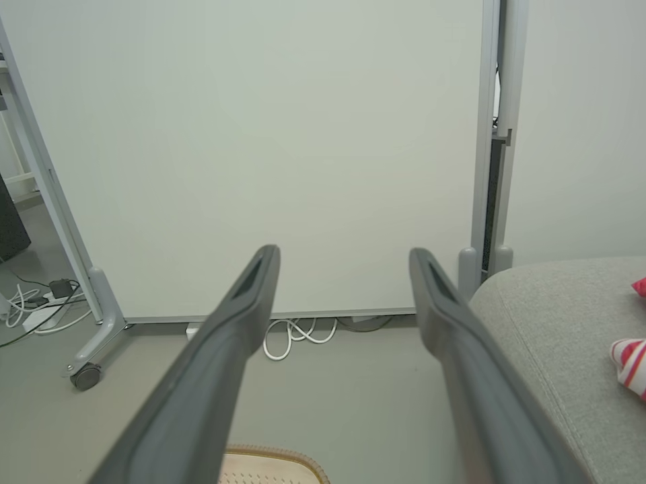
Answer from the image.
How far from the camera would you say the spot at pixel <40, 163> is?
794 mm.
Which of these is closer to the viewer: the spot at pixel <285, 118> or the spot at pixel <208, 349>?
The spot at pixel <208, 349>.
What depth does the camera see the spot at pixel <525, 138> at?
626 mm.
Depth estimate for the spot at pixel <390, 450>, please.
591 mm.
